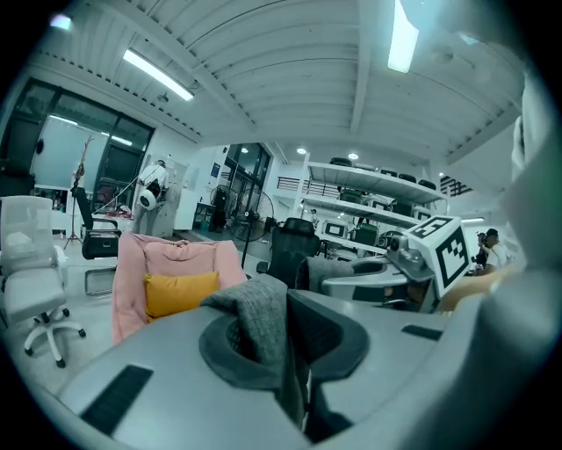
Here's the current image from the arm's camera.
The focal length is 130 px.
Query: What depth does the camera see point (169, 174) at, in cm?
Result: about 238.4 cm
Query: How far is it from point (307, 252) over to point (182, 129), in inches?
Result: about 164.5 in
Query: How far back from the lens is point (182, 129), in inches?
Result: about 100.7 in
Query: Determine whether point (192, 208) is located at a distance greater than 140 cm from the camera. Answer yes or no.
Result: yes
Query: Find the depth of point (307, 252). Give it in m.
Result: about 1.402 m
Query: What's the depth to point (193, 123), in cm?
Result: about 251.0 cm
